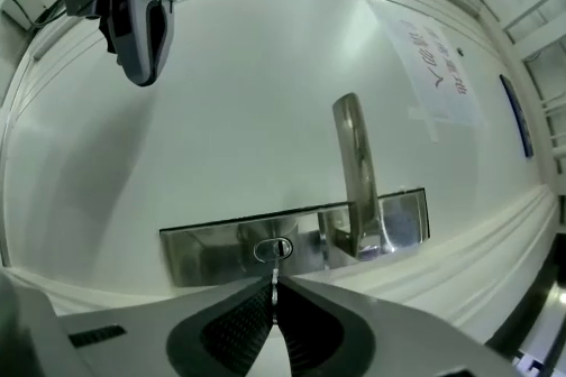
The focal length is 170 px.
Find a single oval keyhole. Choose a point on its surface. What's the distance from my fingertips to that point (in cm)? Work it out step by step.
Where the fingertips would meet: pixel (264, 278), depth ≈ 10.7 cm
Single oval keyhole: pixel (272, 248), depth ≈ 16.6 cm
Ahead = object depth − fingertip depth = 16.6 − 10.7 = 5.9 cm
Right of the fingertips ≈ 0.4 cm
Down from the fingertips ≈ -0.3 cm
Straight-line distance = √(ahead² + right² + down²) = √(5.9² + 0.4² + (-0.3)²) = 5.9 cm
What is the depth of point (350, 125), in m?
0.113
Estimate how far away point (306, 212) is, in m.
0.173
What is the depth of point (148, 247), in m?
0.174
